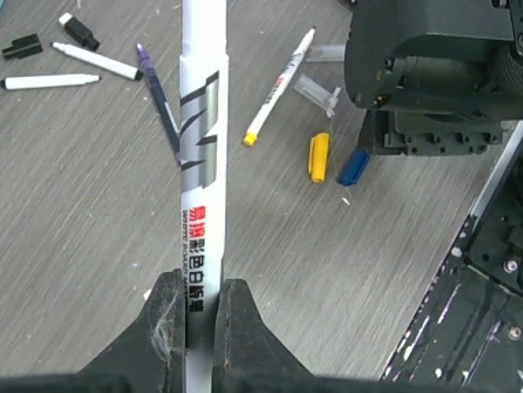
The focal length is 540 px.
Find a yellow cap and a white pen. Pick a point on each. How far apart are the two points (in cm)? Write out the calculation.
Yellow cap: pixel (317, 165), depth ≈ 45.4 cm
White pen: pixel (67, 48), depth ≈ 46.6 cm
Difference across the image ≈ 23.8 cm
Depth difference = 46.6 - 45.4 = 1.2 cm
Total distance = √(difference across the image² + depth difference²) = √(23.8² + 1.2²) = 23.8 cm
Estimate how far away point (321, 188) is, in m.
0.459
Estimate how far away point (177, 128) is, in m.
0.456
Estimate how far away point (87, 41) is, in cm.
46.8
